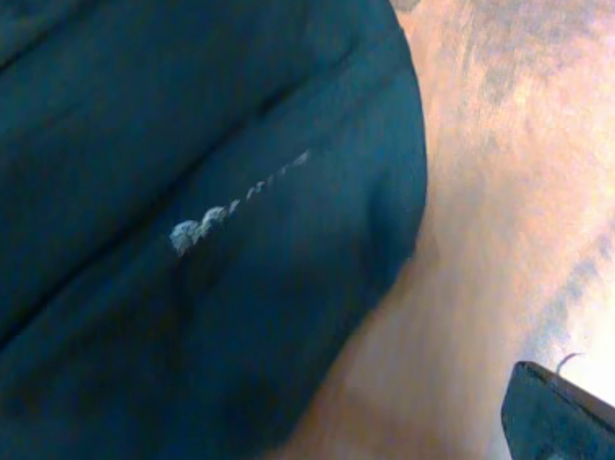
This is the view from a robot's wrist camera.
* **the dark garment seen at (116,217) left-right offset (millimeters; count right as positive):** -38
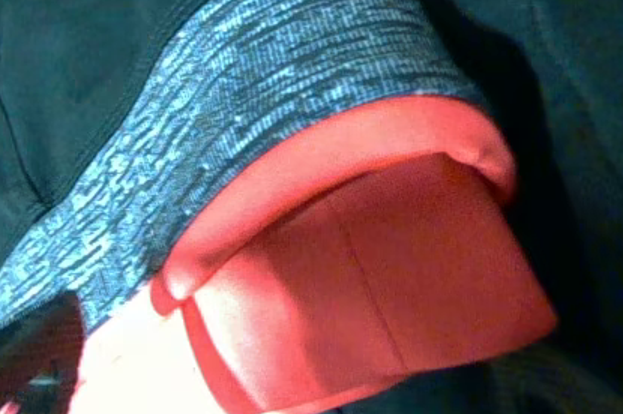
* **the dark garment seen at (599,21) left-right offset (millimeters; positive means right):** 64
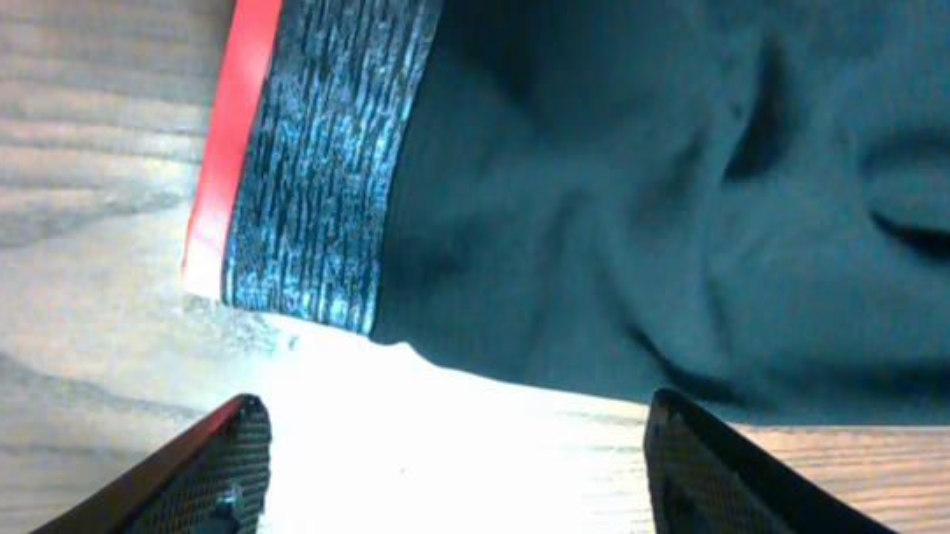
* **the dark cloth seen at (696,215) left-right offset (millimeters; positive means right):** 75
